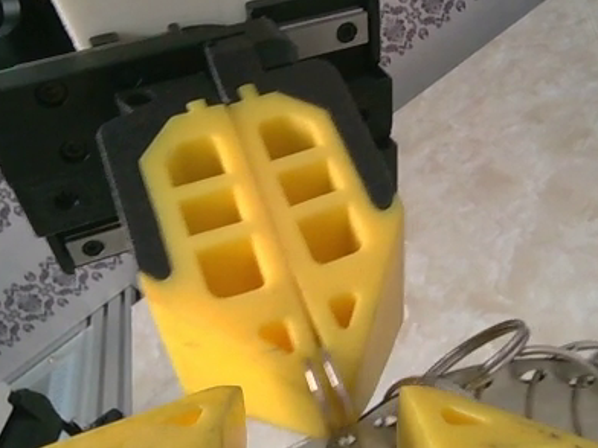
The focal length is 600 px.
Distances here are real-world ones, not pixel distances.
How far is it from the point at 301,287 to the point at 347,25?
83 mm

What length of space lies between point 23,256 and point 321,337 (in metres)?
0.762

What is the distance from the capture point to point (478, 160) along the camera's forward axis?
1.941 ft

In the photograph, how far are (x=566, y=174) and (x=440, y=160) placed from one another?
14.5cm

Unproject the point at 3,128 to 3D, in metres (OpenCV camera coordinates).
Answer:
(-0.065, -0.021, 0.133)

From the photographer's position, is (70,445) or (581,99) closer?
(70,445)

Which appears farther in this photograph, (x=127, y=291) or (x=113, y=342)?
(x=127, y=291)

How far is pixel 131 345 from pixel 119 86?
639 mm

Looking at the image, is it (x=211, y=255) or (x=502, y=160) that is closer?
(x=211, y=255)

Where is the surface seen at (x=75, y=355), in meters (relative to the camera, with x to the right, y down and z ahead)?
(-0.286, 0.168, 0.787)

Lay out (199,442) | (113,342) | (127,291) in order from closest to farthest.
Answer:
(199,442) → (113,342) → (127,291)

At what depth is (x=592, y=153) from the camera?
0.510 meters

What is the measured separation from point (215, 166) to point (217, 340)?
3.8cm

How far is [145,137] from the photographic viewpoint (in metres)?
0.121

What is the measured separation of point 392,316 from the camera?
0.114m

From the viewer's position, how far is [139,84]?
0.449 ft

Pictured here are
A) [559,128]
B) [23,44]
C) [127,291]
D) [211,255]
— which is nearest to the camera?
[211,255]

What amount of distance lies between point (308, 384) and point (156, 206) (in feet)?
0.141

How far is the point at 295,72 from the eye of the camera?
0.130 m

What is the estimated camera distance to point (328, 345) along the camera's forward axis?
3.99 inches

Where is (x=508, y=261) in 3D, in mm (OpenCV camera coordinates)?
(171, 30, 486)

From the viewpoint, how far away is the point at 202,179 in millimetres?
124

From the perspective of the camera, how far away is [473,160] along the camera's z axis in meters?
0.596
